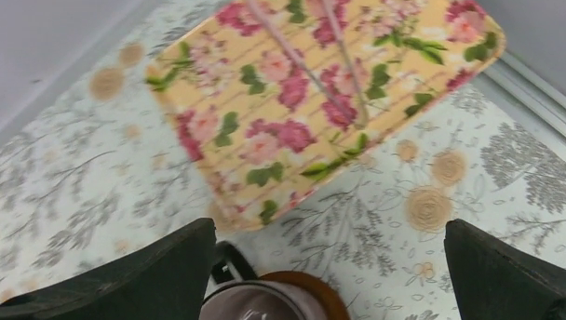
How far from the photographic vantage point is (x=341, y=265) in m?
0.338

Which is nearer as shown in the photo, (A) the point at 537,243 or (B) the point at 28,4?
(A) the point at 537,243

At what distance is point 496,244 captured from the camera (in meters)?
0.108

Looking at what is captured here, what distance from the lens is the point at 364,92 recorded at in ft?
1.213

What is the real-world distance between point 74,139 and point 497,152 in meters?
0.418

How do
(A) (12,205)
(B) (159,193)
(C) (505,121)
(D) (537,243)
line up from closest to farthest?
1. (D) (537,243)
2. (C) (505,121)
3. (B) (159,193)
4. (A) (12,205)

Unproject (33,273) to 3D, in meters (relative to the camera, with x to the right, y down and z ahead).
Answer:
(-0.241, 0.111, 0.414)

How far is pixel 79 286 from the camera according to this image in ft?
0.294

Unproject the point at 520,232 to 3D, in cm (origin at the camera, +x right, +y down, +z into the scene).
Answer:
(19.5, 5.9, 30.7)

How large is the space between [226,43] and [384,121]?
0.183m

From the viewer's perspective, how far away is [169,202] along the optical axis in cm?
39.7

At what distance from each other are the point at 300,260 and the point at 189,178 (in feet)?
0.443

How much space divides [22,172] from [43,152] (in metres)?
0.030

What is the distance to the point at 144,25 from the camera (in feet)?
1.526

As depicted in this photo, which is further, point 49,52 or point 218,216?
point 49,52

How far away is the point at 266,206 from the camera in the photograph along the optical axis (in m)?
0.367

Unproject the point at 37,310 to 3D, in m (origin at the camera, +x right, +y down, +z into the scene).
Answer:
(-0.041, 0.025, 0.071)

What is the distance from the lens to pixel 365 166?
1.170 ft

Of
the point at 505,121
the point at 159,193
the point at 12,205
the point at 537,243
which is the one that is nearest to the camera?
the point at 537,243

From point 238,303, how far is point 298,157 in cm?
13.6

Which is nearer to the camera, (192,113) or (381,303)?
(381,303)

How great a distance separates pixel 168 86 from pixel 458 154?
0.291 meters

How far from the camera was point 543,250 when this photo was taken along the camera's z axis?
298 mm
